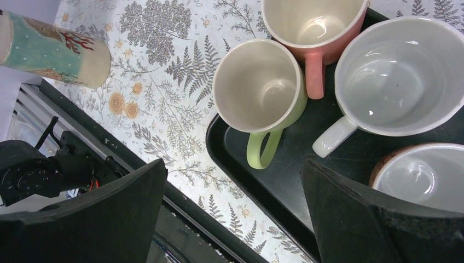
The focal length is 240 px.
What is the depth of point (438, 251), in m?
0.052
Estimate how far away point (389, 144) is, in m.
0.250
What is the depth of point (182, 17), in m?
0.362
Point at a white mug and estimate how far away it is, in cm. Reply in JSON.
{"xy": [418, 175], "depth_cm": 23.5}
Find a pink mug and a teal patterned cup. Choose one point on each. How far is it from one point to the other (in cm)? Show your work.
Pink mug: at (314, 26), depth ≈ 27.4 cm
Teal patterned cup: at (45, 50), depth ≈ 33.9 cm
Gap in the image plane ≈ 36.7 cm
Depth gap = 33.9 - 27.4 = 6.5 cm
Total distance = sqrt(gap in the image plane^2 + depth gap^2) = sqrt(36.7^2 + 6.5^2) = 37.3 cm
